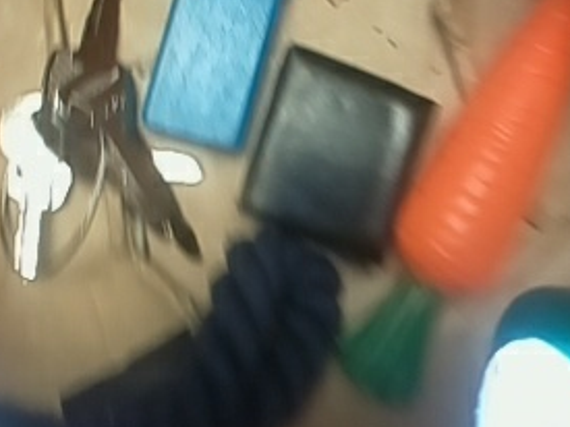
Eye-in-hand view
[INFO] the blue block depth (from camera): 7.1 in
[INFO] the point at (135, 233) observed depth: 7.5 in
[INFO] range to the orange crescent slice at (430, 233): orange crescent slice not visible
